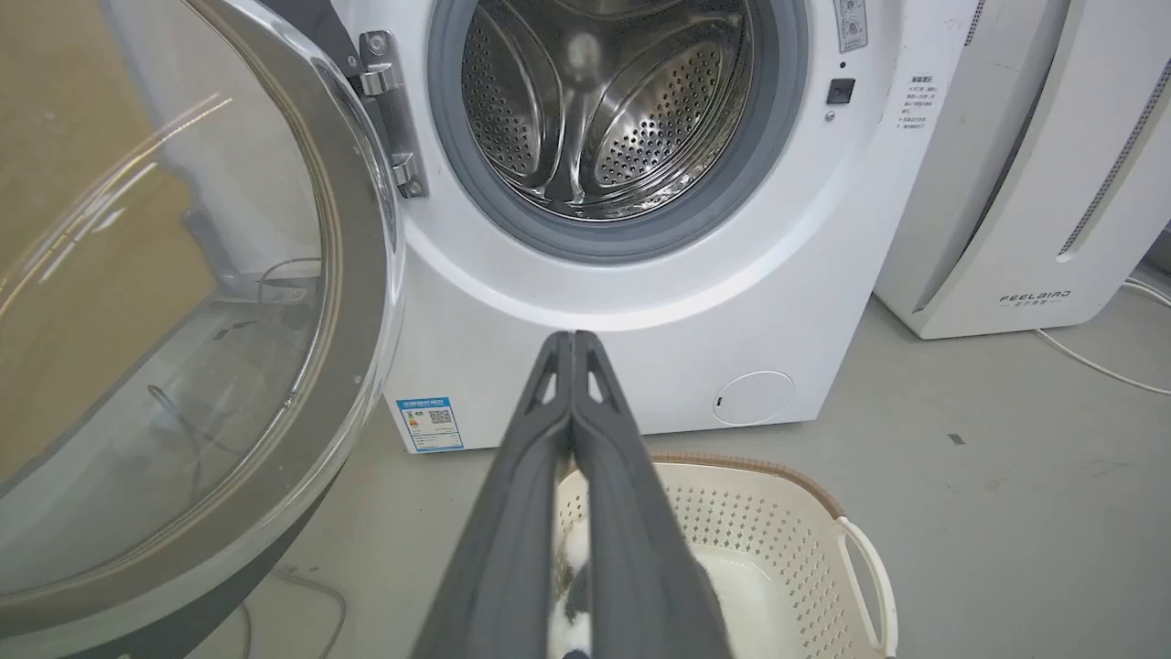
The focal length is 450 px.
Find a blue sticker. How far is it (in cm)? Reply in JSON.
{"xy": [428, 417], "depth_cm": 60.4}
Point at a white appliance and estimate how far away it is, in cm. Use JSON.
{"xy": [1038, 207], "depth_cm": 64.0}
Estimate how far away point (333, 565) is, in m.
0.558
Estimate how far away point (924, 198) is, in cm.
77.4
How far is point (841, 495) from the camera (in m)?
0.595
